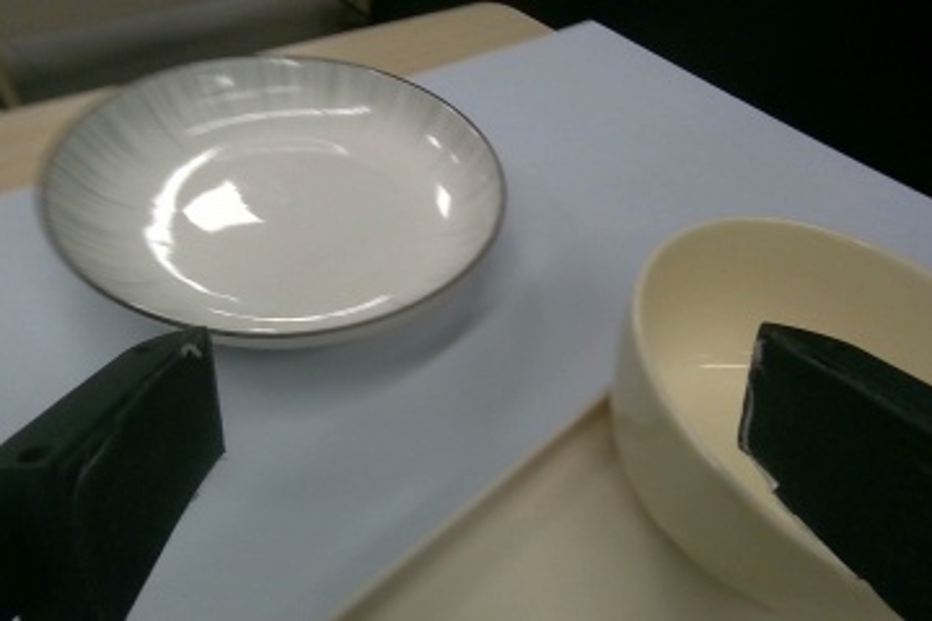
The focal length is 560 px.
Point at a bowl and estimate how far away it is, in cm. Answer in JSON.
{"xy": [273, 187], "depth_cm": 25.6}
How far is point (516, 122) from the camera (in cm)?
32.6
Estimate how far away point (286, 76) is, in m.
0.283
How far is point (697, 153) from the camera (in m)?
0.329
